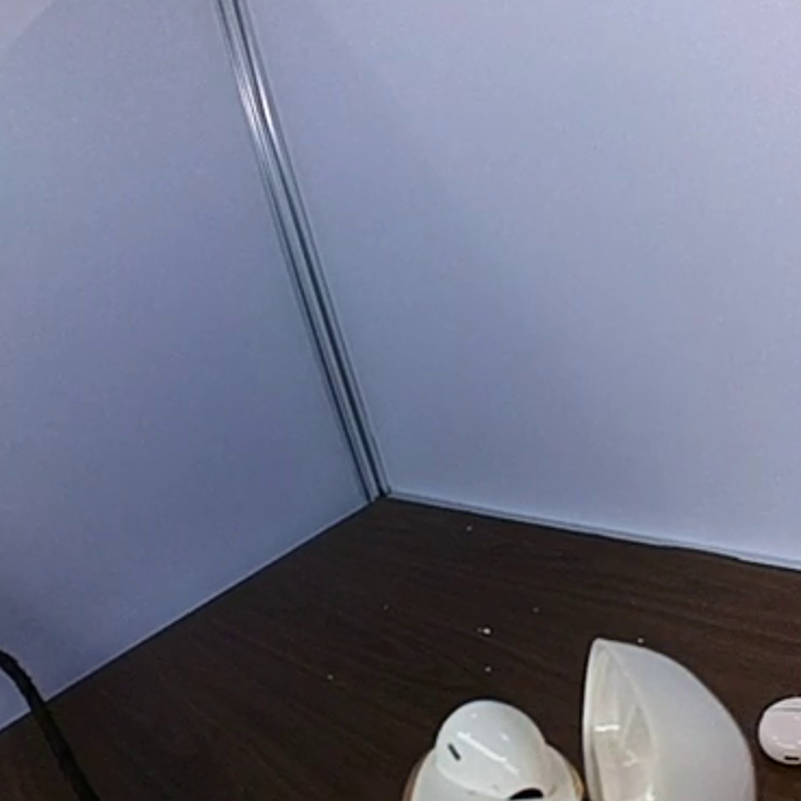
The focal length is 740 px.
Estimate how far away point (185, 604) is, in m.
0.86
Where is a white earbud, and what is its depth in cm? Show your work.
Position in the image: (493, 749)
Edges: (435, 749), (550, 749)
Size in pixels = 550 - 435 = 115 px
Real size ≈ 1.5 cm
Depth = focal length * real size / size in pixels = 740 * 1.5 / 115 = 9.7 cm
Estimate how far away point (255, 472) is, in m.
0.92
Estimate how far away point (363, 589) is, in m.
0.76
